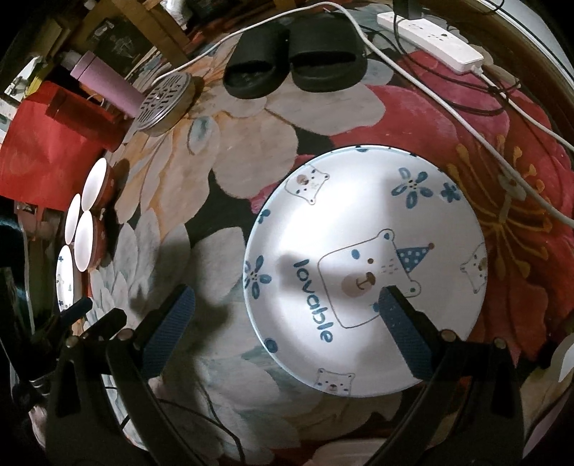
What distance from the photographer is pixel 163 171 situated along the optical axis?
29.0 cm

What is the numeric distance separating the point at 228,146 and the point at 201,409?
0.34 m

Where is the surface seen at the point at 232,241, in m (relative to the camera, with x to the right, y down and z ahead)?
(-0.053, 0.012, 0.224)

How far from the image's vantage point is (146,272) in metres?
0.26

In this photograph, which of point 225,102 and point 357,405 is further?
point 225,102

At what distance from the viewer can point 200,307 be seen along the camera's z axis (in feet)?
0.72

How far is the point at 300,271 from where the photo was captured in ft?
0.57

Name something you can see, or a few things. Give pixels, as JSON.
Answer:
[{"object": "power strip", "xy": [430, 36]}]

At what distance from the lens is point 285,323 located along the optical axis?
6.19 inches

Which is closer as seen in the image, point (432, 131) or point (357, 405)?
point (357, 405)

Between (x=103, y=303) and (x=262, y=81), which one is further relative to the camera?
(x=103, y=303)

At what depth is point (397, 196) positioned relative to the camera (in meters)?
0.16

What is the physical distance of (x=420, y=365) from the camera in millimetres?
62

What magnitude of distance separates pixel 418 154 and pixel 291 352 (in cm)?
21.4

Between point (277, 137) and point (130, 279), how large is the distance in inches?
11.42

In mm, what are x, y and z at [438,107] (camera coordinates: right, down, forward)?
(183, -145, 183)

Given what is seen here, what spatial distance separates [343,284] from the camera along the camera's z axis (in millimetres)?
164

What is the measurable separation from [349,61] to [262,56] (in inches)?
4.52
